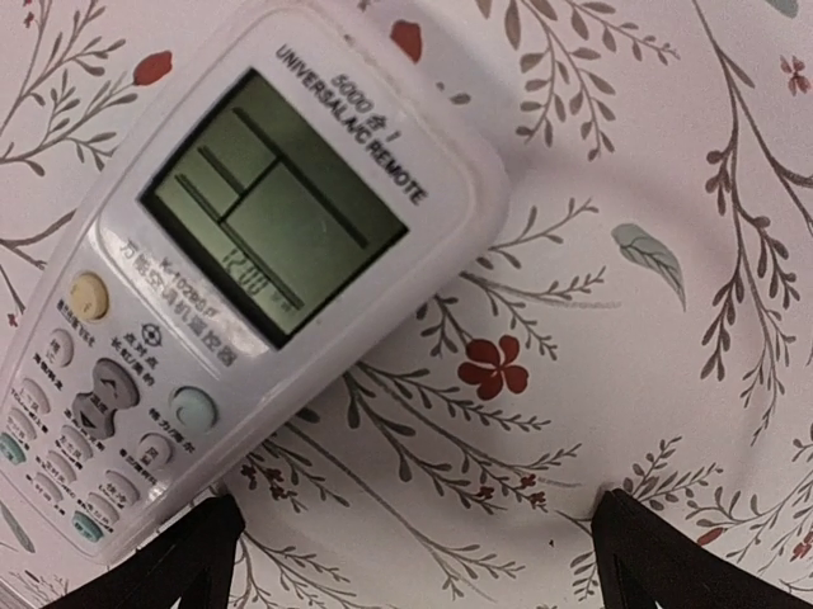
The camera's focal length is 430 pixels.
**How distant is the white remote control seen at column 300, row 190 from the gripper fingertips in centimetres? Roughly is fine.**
8

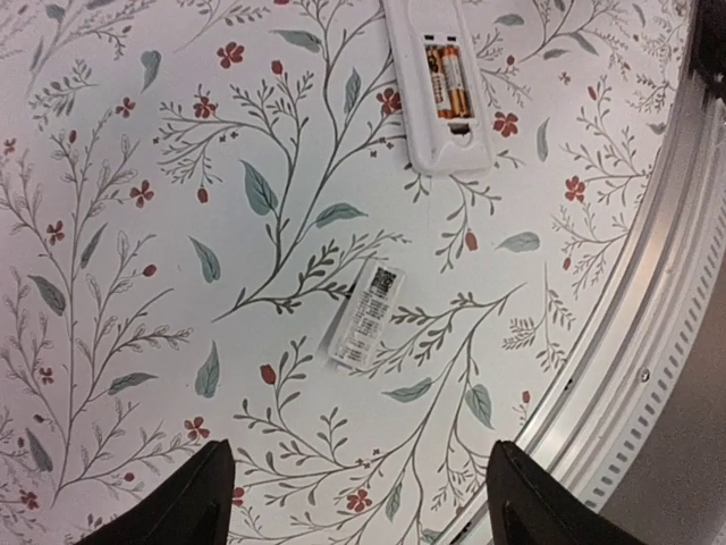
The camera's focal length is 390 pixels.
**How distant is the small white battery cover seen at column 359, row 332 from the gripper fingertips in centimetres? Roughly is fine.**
11

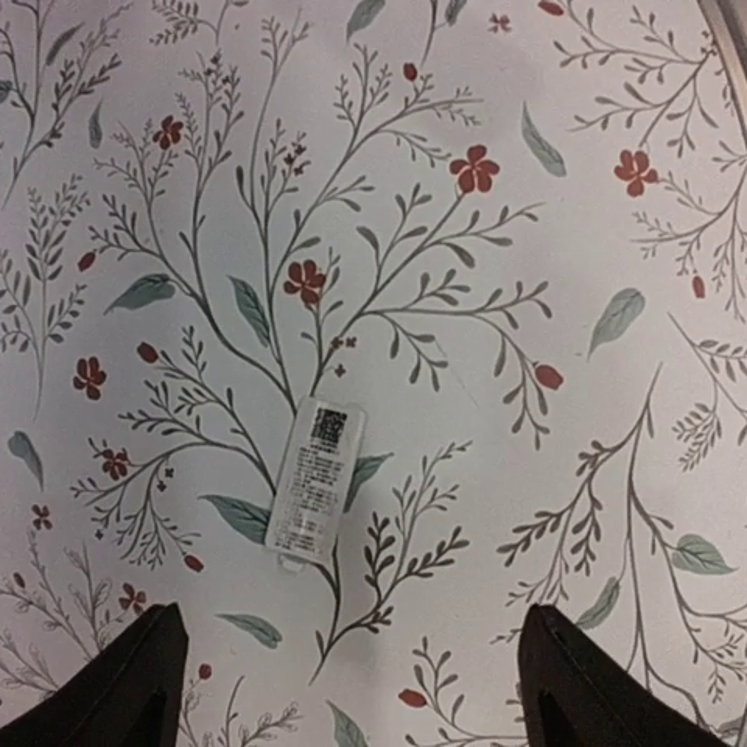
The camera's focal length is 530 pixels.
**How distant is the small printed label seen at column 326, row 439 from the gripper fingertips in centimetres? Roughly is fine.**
9

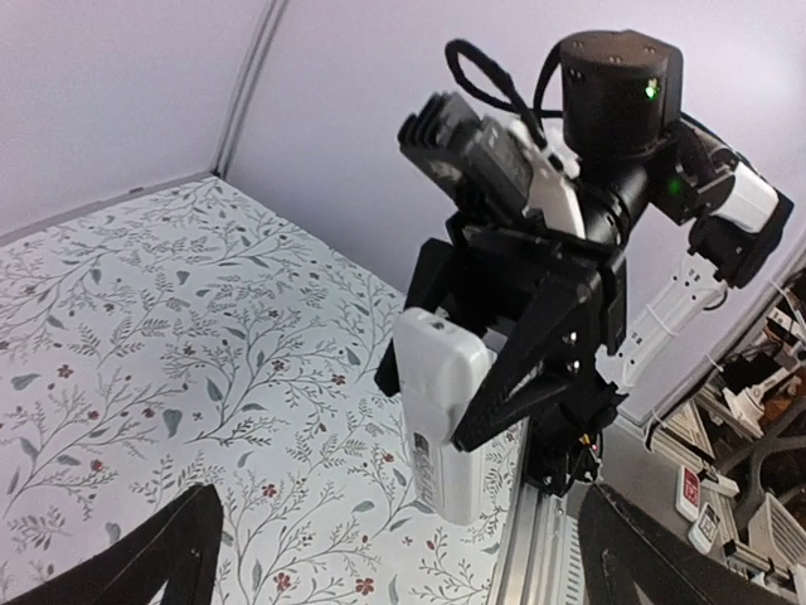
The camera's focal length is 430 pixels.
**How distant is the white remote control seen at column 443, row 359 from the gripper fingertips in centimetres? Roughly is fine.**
8

